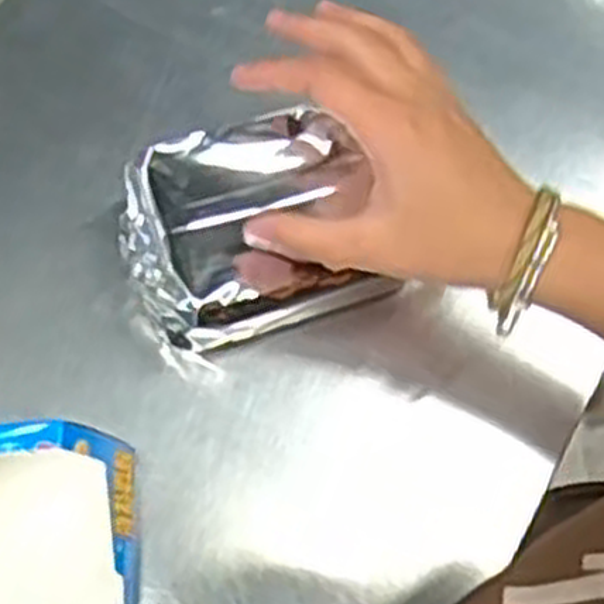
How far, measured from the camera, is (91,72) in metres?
0.590

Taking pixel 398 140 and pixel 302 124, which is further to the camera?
pixel 302 124

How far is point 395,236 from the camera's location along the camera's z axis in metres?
0.447

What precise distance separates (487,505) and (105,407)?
0.198 meters

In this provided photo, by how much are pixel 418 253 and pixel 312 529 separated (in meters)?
0.170

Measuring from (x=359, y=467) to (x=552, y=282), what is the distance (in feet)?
0.531

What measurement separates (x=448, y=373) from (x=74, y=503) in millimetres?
218

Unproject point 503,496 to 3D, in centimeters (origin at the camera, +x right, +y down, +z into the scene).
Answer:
(10.1, 9.8, 56.4)

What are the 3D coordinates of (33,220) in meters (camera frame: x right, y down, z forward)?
(-0.139, -0.042, 0.561)

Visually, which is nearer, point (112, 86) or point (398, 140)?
point (398, 140)

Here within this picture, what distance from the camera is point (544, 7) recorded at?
2.016ft

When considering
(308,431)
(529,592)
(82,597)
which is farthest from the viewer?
(308,431)

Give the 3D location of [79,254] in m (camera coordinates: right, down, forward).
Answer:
(-0.114, -0.024, 0.556)

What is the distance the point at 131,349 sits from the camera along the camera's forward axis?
1.773 feet

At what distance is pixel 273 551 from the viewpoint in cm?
53.9

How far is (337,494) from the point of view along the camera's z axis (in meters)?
0.552

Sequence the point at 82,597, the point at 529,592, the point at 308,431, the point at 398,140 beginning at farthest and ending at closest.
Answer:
the point at 308,431 → the point at 82,597 → the point at 398,140 → the point at 529,592

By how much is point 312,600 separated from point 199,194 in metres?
0.202

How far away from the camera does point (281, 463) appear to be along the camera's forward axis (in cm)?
54.9

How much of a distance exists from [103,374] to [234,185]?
0.395 ft

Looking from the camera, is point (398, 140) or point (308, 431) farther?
point (308, 431)

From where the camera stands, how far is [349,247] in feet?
1.481

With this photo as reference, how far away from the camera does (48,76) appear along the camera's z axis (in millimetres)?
586
